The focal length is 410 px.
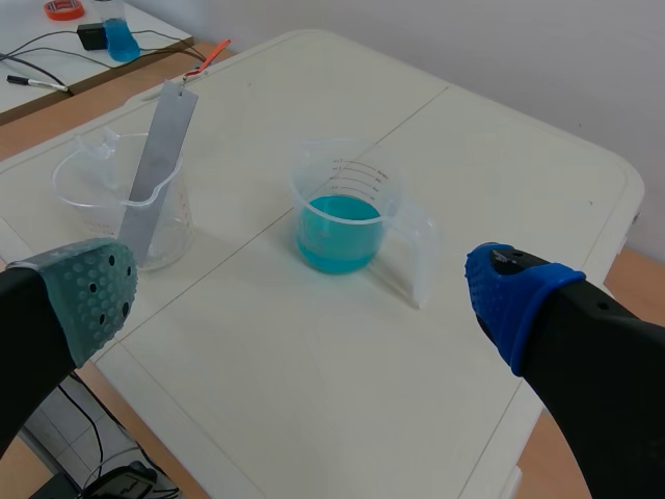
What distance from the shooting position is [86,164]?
1.067 ft

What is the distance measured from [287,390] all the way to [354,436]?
5.8 centimetres

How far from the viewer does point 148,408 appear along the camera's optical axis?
0.924 feet

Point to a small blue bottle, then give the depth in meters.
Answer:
[122,36], 0.930 meters

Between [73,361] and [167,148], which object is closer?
[73,361]

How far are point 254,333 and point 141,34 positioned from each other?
1.04 metres

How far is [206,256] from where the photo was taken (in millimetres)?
365

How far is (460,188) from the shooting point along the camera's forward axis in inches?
17.31

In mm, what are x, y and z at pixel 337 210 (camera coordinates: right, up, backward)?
(-2, 33, -372)

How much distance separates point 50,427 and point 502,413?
125.1 cm

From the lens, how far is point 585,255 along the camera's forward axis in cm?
39.1

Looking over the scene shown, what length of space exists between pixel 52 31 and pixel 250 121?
0.89 metres

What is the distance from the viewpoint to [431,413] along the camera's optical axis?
29.3 cm

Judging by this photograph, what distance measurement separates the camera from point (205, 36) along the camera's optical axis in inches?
41.49

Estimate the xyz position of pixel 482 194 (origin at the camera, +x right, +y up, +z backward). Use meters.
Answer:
(0.154, 0.056, -0.436)

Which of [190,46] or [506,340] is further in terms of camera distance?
[190,46]

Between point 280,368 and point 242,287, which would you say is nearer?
point 280,368

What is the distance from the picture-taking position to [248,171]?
438 mm
